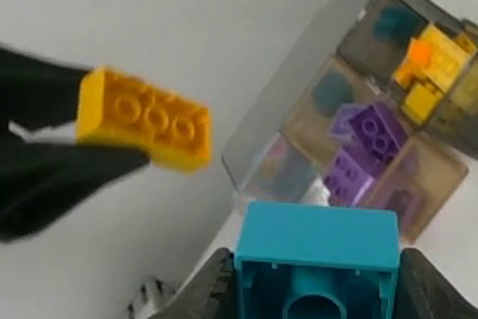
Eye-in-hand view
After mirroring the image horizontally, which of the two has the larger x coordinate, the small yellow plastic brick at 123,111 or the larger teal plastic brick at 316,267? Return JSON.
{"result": "the small yellow plastic brick"}

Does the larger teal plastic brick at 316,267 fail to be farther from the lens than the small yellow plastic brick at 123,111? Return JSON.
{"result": "yes"}

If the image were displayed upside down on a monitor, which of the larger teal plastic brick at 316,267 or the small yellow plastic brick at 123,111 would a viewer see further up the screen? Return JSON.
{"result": "the larger teal plastic brick"}

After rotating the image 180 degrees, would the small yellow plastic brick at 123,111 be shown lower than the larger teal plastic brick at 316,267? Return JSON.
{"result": "yes"}

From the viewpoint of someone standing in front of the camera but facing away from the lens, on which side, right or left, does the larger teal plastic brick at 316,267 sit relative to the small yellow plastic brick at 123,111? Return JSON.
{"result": "right"}

